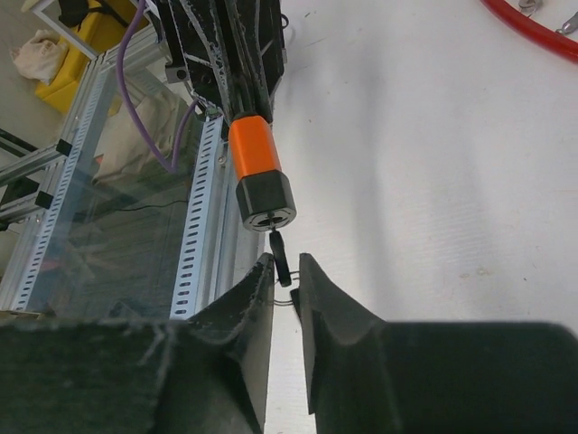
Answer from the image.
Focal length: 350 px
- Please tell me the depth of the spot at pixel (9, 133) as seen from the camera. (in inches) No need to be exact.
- The spot at pixel (9, 133) sits about 87 in away.
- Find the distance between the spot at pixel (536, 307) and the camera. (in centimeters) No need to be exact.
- About 24 cm from the camera.
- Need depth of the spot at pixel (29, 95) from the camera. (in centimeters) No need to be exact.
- Maybe 233 cm.
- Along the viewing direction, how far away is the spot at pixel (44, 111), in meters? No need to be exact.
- Around 2.40 m.
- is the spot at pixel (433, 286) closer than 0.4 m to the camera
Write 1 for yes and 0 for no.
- 1
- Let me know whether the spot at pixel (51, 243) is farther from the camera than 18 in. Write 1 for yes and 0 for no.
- 1
